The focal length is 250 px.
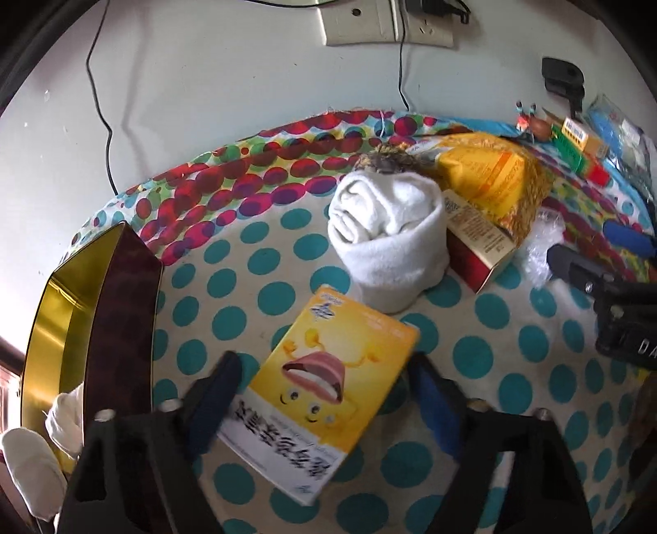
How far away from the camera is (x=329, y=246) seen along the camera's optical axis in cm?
17.2

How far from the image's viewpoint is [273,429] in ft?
0.279

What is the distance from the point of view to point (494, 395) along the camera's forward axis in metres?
0.100

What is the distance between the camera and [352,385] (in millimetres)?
92

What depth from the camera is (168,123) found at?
22.2 cm

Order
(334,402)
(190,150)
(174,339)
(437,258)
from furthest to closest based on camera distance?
(190,150) → (174,339) → (437,258) → (334,402)

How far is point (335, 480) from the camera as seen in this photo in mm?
93

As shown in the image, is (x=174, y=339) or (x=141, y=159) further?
(x=141, y=159)

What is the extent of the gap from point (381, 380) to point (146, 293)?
17.6 cm

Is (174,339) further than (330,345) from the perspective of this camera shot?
Yes

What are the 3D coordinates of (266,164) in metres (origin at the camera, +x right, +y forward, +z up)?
(-0.060, 0.235, 0.122)

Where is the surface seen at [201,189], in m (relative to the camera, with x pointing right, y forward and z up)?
(-0.130, 0.232, 0.099)

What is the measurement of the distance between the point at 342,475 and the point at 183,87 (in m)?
0.377

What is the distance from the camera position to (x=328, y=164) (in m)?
0.230

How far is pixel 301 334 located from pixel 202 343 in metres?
0.080

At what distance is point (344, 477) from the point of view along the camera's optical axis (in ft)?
0.306

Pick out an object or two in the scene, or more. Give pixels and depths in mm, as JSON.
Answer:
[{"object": "rolled white sock", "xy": [388, 242], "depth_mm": 102}, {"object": "yellow cartoon-face box", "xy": [328, 394], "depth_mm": 91}, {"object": "red-and-cream box", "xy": [476, 242], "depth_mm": 121}, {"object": "yellow snack bag", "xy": [488, 180], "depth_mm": 132}]

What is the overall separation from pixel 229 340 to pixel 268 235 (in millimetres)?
85
